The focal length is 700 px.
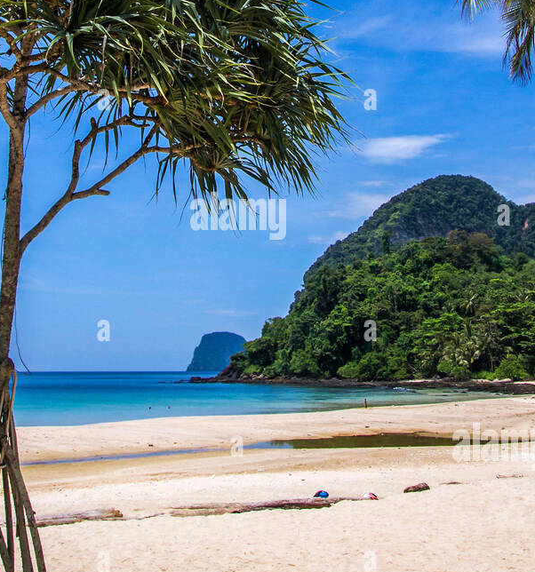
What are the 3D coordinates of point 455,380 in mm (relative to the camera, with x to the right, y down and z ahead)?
(18131, 9091, 69037)

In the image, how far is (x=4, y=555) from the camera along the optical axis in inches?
176

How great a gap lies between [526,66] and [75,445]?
58.5 feet

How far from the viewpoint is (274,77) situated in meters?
5.07

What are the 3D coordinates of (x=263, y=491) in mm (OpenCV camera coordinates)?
(-92, 3728, 12878)

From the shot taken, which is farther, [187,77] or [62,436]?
[62,436]

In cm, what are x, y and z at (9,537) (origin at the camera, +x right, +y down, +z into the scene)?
(-166, 161, 447)

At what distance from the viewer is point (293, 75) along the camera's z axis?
5.02 meters

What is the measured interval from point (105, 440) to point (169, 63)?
73.9 feet

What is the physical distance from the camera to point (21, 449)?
2165 centimetres

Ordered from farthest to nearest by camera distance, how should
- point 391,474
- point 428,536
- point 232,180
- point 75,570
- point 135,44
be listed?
point 391,474
point 428,536
point 75,570
point 232,180
point 135,44

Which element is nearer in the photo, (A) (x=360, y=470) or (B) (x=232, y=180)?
(B) (x=232, y=180)

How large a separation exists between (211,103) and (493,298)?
73.7 meters

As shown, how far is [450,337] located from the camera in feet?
239

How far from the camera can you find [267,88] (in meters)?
5.08

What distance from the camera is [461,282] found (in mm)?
80640

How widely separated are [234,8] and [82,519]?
795 centimetres

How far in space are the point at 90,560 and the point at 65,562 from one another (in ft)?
0.87

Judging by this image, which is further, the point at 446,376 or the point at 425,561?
the point at 446,376

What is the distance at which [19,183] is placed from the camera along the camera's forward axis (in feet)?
16.1

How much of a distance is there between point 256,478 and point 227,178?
10694mm

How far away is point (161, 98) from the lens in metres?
4.48

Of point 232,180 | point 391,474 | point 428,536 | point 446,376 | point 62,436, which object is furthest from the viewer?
point 446,376
